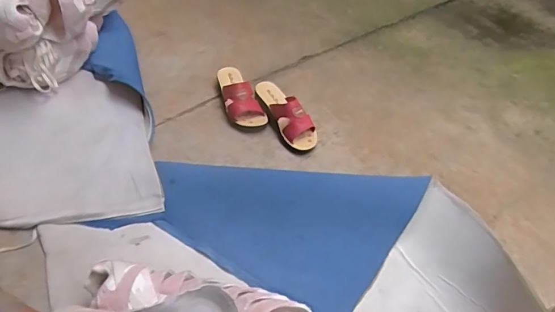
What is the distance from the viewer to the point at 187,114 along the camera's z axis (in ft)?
3.535

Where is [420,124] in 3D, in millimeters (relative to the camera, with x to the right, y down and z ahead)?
(366, -81, 1102)

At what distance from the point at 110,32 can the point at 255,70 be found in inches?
15.67

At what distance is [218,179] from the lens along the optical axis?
895mm

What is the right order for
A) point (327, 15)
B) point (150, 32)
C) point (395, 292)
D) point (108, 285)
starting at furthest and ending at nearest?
point (327, 15)
point (150, 32)
point (395, 292)
point (108, 285)

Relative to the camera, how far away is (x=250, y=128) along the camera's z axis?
3.421ft

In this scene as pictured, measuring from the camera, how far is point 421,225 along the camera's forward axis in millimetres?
865

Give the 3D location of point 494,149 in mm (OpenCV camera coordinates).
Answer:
(548, -16, 1085)

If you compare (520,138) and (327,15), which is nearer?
(520,138)

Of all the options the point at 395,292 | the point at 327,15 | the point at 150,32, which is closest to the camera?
the point at 395,292

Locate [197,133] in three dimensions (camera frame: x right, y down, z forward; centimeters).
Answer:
(-19.5, -5.6, 104.5)

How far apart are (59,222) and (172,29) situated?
26.90 inches

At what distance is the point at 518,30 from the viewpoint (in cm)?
142.8

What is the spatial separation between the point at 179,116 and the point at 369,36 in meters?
0.658

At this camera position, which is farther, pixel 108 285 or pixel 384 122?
pixel 384 122

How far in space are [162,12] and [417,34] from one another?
813 millimetres

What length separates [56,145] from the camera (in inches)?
38.49

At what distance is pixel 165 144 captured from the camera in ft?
3.327

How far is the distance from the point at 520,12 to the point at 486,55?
1.106 feet

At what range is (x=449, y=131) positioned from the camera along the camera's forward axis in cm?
110.1

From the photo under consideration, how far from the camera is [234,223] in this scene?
859mm

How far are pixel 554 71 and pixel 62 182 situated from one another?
144.6 cm

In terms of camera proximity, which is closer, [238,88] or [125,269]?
[125,269]
